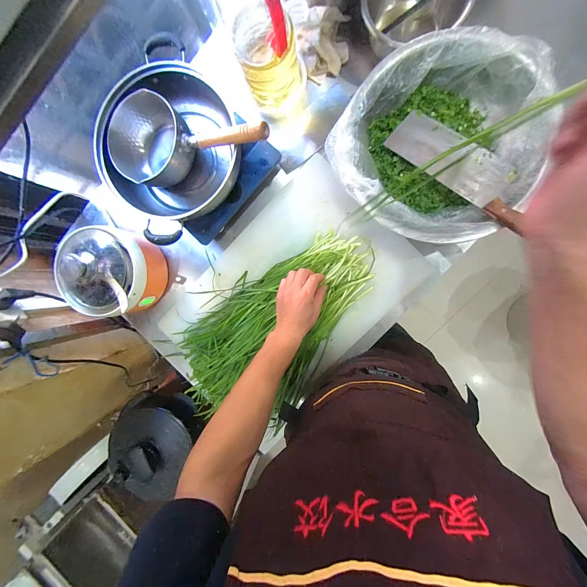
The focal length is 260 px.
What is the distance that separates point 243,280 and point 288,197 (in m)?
0.21

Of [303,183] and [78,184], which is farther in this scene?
[78,184]

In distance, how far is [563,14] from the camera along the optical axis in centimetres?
54.3

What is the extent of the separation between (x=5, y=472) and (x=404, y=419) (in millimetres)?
896

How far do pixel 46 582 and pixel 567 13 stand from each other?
1886 mm

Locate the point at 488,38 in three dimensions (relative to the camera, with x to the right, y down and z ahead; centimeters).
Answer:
(31.8, -41.7, 42.5)

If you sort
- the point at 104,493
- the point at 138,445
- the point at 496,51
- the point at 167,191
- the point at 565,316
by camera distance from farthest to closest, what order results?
the point at 104,493 > the point at 138,445 > the point at 167,191 > the point at 496,51 > the point at 565,316

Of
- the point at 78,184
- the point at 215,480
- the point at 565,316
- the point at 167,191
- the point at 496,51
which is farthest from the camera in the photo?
the point at 78,184

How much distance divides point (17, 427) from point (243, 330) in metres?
0.47

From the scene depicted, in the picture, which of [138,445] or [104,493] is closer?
[138,445]

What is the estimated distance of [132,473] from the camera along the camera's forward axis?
0.65 m

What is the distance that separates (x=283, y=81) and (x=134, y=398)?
2.832 ft

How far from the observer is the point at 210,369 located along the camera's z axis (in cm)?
57.6

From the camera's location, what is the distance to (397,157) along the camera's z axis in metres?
0.49

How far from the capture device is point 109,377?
675 mm

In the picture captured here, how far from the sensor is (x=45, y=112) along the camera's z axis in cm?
49.7

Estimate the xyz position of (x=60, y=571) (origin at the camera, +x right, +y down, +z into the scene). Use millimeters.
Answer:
(-674, 804, 753)

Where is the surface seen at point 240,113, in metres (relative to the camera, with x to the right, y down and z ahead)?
(-0.126, -0.429, 0.620)

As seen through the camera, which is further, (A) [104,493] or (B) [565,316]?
(A) [104,493]

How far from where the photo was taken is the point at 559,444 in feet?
0.86

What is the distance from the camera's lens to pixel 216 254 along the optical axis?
24.05 inches

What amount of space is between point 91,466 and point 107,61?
1.09m

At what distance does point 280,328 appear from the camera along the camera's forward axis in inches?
18.49
